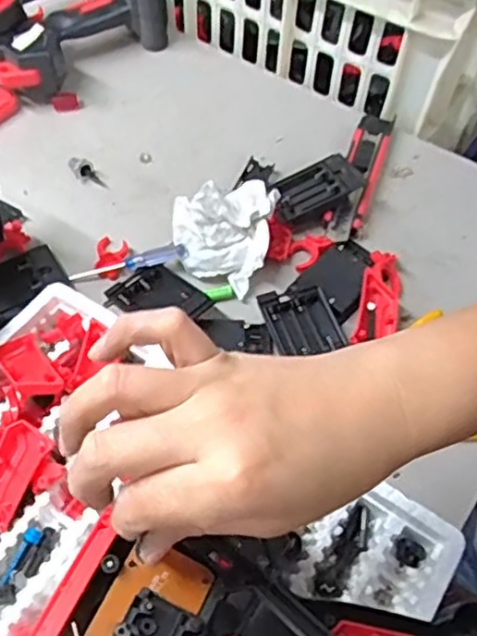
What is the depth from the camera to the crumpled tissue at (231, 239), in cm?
54.0
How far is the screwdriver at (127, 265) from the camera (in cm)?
54.9
